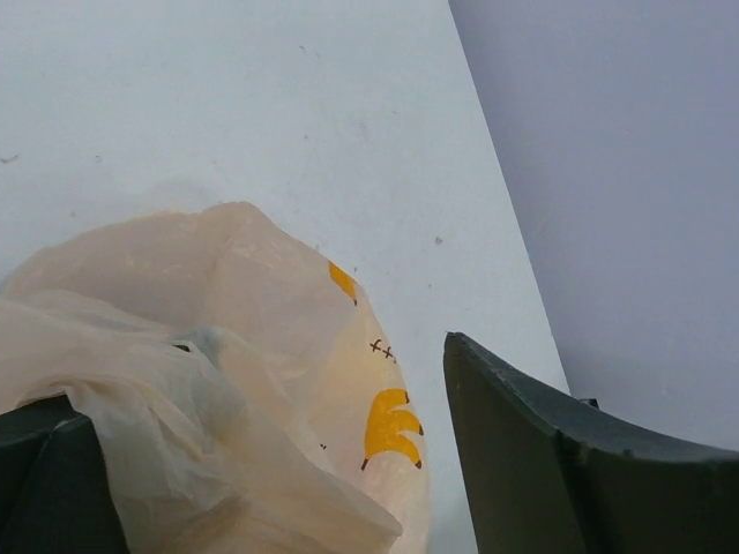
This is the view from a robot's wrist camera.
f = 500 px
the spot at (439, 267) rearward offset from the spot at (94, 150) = 243 mm
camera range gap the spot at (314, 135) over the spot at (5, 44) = 163 mm
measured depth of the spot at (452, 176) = 575 mm
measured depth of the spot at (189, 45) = 351 mm
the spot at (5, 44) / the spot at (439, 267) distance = 406 mm
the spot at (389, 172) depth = 496 mm
